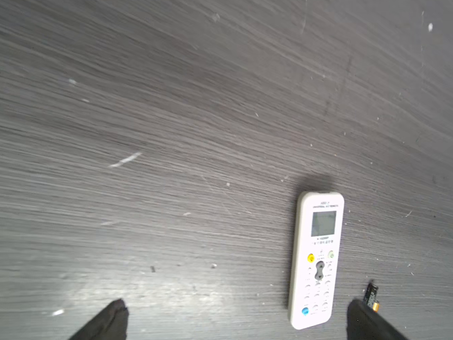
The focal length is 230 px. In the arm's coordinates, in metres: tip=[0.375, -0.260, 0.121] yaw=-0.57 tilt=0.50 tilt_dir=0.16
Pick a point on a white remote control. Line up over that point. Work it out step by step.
White remote control: at (319, 208)
Going straight down, the gripper lands at: (183, 231)
Offset right in the image ≈ 0.126 m
Offset up in the image ≈ 0.013 m
Image right, in the arm's axes = (cos(yaw), sin(yaw)) = (cos(-0.57), sin(-0.57)) = (0.842, -0.540)
Image up, in the arm's axes = (-sin(yaw), cos(yaw)) = (0.540, 0.842)
Move = offset right · image right + offset up · image up = 0.126 · (0.842, -0.540) + 0.013 · (0.540, 0.842) = (0.113, -0.057) m
Target = tip + move = (0.375, -0.260) + (0.113, -0.057) = (0.488, -0.317) m
Distance to move = √(0.113² + (-0.057)²) = 0.127 m
Lined up already (within 0.02 m)? 0.127 ≥ 0.02, so no
